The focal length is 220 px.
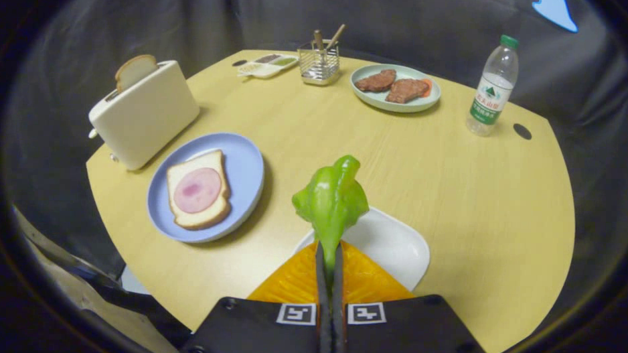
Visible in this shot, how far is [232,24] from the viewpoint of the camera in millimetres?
739

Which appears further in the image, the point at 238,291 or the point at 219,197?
the point at 219,197

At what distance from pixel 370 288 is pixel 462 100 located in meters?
0.509

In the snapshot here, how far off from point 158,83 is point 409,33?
27.29 inches

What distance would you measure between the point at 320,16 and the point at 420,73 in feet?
1.565

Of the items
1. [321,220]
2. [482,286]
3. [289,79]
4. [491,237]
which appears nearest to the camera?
[321,220]

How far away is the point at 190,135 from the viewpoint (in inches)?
16.31

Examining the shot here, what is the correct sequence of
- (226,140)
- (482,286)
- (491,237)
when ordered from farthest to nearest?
(226,140) → (491,237) → (482,286)

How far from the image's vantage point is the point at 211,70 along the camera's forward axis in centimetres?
65.4

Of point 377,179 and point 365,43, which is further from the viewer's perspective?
point 365,43

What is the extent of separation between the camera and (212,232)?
0.259 m

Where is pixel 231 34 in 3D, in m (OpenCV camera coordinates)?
(-0.416, -0.755, 0.777)

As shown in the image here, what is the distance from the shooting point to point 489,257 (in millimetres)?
193

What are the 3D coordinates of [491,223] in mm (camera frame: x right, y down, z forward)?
(237, 80, 219)

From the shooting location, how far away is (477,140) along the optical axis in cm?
31.2

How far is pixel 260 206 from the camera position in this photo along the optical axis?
0.967 feet

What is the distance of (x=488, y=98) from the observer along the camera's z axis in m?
0.249

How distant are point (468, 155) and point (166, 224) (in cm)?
48.9

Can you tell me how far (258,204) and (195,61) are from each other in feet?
2.983

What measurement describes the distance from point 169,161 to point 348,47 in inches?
27.79

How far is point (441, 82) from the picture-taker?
1.482 feet

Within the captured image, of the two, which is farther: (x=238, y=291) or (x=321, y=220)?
(x=238, y=291)

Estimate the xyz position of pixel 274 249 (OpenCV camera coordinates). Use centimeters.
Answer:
(-5.0, 10.3, 25.3)
